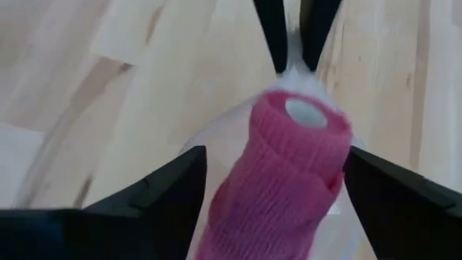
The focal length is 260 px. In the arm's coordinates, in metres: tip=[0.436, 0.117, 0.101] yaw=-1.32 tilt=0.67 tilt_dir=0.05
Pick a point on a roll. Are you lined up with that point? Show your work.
Roll: at (286, 172)
Spot straight below the gripper: (276, 159)
Offset right in the image ≈ -0.004 m
Offset up in the image ≈ -0.007 m
Image right, in the arm's axes = (cos(yaw), sin(yaw)) = (cos(-1.32), sin(-1.32)) = (0.248, -0.969)
Image up, in the arm's axes = (-sin(yaw), cos(yaw)) = (0.969, 0.248)
Move = offset right × image right + offset up × image up = -0.004 × (0.248, -0.969) + (-0.007) × (0.969, 0.248) = (-0.008, 0.002) m
New position = tip + move = (0.436, 0.117) + (-0.008, 0.002) = (0.428, 0.119) m
Length of the move = √((-0.008)² + 0.002²) = 0.008 m
Lined up (within 0.02 m)? 0.008 < 0.02, so yes
